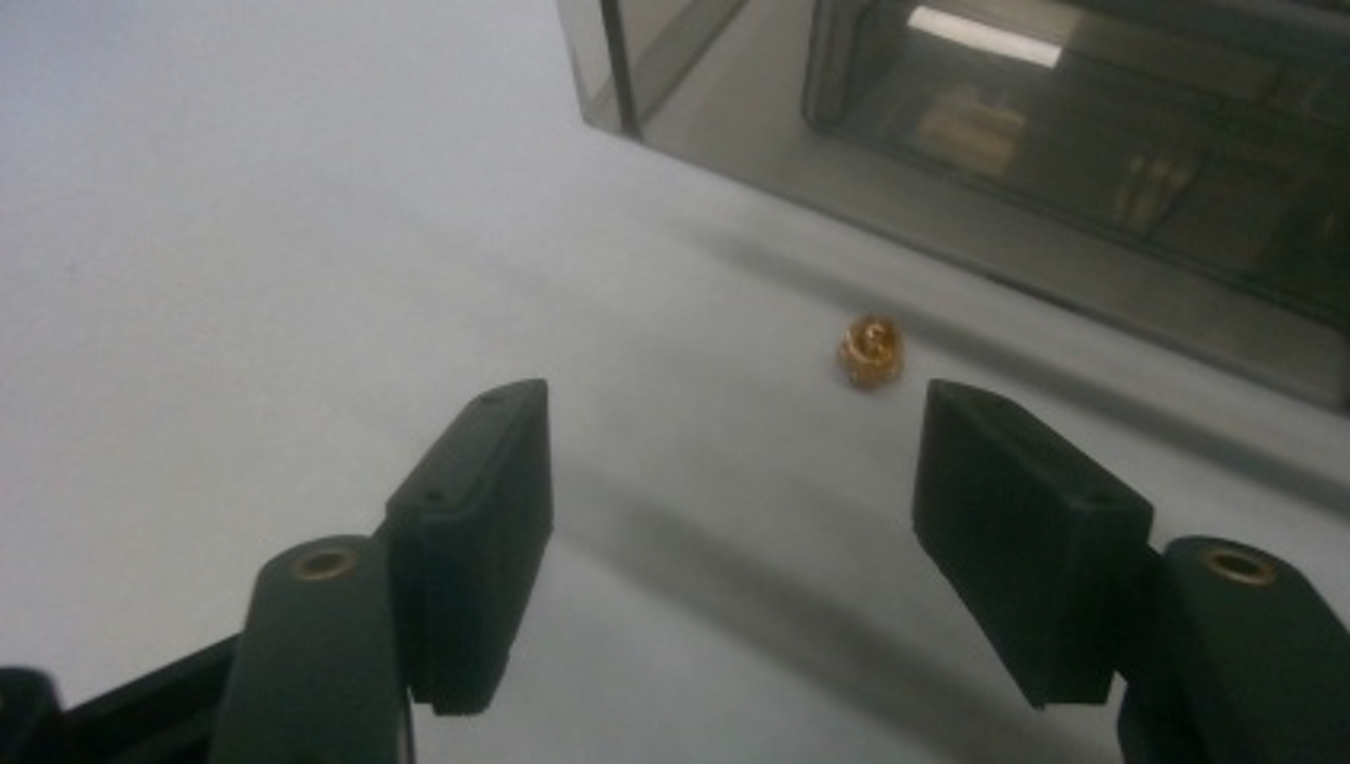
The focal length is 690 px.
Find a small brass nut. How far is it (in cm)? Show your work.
Location: (870, 348)
Edge pixels: (870, 316), (870, 389)
Size in the image = 389 - 316 = 73 px
Real size ~ 1.5 cm
Depth = focal length * real size / size in the image = 690 * 1.5 / 73 = 14.2 cm
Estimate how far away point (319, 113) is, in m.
0.189
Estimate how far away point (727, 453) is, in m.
0.134
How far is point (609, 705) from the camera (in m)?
0.112
